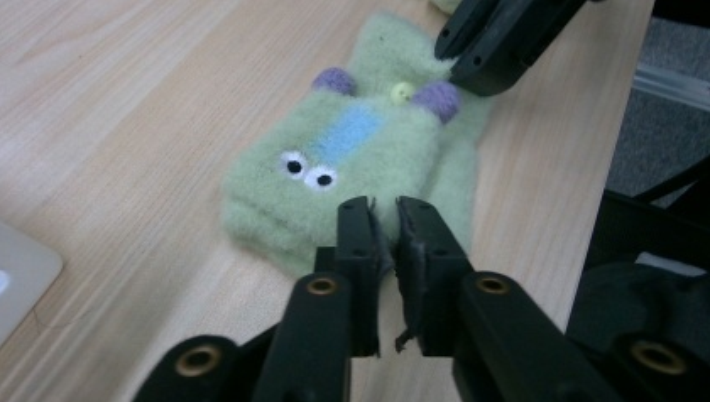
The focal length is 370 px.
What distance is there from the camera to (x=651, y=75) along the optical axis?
0.961m

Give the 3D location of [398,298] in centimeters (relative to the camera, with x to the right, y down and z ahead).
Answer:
(1.3, 2.9, 11.0)

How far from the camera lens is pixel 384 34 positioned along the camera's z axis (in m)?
0.144

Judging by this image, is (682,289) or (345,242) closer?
(345,242)

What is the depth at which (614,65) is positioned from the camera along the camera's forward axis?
168 millimetres

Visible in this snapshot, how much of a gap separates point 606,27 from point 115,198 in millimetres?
235

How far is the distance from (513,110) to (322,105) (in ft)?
0.284

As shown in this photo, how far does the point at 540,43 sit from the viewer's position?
0.382 feet

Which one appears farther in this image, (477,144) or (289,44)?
(289,44)

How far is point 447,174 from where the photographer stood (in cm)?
12.4

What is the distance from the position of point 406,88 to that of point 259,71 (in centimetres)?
7.7

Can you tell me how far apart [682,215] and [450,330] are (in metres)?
0.392

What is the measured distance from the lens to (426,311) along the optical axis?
2.77 inches

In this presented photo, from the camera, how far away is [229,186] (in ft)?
0.341

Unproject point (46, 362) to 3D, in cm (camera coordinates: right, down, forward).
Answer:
(-9.8, 5.1, 11.4)

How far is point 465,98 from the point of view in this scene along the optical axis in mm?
137

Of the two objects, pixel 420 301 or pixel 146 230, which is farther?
pixel 146 230
